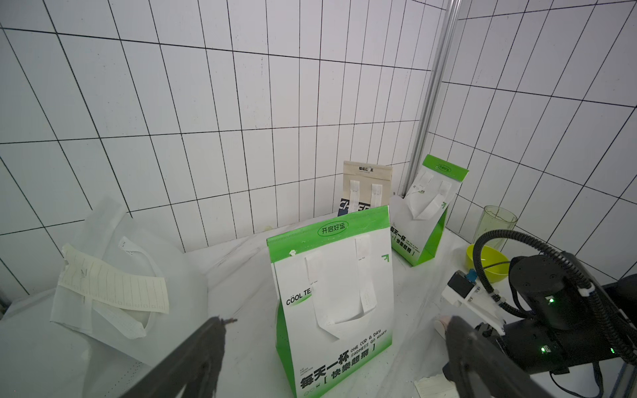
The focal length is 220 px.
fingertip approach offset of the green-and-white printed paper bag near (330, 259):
18.9cm
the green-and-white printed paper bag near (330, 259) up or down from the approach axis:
down
